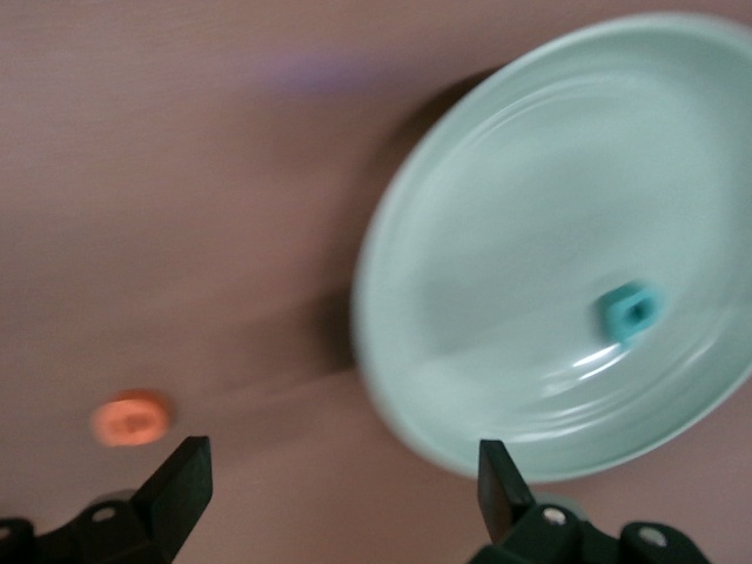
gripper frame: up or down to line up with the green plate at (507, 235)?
up

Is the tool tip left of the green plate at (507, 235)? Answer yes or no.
yes

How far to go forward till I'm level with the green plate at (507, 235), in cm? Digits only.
3.4

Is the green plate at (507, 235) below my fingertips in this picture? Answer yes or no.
no

